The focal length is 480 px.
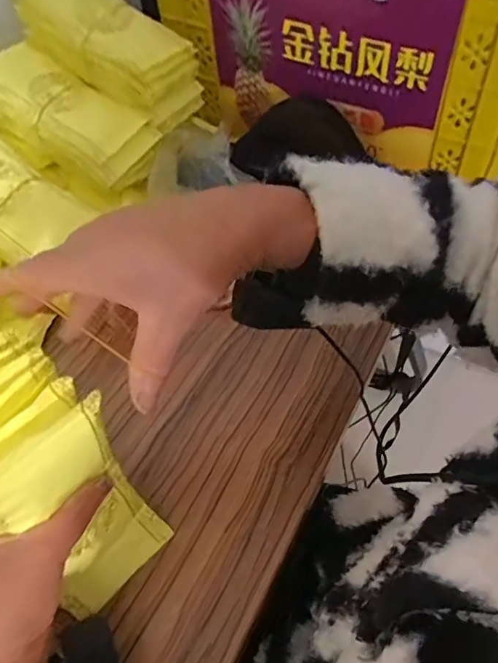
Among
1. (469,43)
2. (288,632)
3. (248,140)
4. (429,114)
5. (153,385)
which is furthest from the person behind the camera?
(248,140)

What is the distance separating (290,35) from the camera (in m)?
0.586

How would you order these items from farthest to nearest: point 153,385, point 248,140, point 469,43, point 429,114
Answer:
point 248,140, point 429,114, point 469,43, point 153,385

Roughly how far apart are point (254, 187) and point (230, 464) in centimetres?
24.8

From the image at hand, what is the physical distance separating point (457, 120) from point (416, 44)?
88 mm

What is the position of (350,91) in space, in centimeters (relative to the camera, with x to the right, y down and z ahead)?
(12.2, -27.0, 59.2)

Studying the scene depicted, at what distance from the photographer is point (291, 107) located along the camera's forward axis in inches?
25.41

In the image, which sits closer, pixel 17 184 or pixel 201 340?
pixel 201 340

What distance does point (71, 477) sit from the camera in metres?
0.300

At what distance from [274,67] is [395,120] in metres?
0.156

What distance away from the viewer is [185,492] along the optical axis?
41.8 centimetres

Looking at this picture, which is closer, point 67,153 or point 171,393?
point 171,393

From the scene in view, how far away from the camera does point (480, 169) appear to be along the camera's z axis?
591 mm

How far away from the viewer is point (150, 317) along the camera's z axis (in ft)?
0.942

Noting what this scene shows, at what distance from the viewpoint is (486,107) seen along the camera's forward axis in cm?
53.1

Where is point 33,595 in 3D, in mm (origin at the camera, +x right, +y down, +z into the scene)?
(-122, 152, 272)

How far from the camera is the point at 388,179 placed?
0.320m

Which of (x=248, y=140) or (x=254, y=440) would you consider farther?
(x=248, y=140)

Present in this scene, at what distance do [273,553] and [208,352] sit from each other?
0.625ft

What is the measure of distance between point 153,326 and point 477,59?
44.7cm

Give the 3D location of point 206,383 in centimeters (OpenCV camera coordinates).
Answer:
(-3.7, 5.2, 45.8)

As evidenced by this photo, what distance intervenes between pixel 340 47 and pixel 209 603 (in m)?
0.568

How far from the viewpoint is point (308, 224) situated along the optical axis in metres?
0.283
